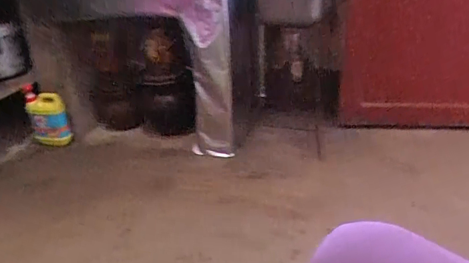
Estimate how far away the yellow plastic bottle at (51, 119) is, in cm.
144.2
